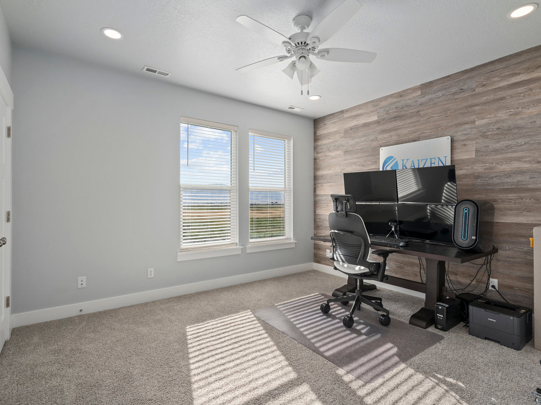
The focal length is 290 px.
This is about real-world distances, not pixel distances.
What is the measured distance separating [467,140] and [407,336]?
2.26 m

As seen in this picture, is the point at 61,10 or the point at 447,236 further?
the point at 447,236

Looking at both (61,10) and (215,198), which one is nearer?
(61,10)

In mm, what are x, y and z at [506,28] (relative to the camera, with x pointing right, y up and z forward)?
(2028, 1503, 2550)

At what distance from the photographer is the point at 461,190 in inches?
134

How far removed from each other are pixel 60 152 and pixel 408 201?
3946 millimetres

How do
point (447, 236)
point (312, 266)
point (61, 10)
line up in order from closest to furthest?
point (61, 10) < point (447, 236) < point (312, 266)

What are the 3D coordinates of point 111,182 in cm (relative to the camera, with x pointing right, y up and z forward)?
(-180, 23, 330)

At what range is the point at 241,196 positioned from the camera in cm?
438

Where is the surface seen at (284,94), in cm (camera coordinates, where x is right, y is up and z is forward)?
(19, 151, 408)

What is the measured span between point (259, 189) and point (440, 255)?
2693mm

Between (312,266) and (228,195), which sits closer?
(228,195)

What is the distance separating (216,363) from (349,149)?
3.61 metres

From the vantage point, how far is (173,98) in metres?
3.75

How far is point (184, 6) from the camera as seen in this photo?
2270 mm

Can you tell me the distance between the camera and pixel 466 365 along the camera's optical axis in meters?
2.19

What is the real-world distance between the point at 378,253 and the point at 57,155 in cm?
348

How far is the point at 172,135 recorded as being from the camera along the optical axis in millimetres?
3741

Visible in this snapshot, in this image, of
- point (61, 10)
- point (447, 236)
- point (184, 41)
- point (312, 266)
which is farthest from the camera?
point (312, 266)

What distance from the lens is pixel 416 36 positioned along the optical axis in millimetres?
2671

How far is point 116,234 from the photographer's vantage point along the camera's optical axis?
3330mm

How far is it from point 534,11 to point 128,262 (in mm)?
4470

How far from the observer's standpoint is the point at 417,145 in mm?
3789
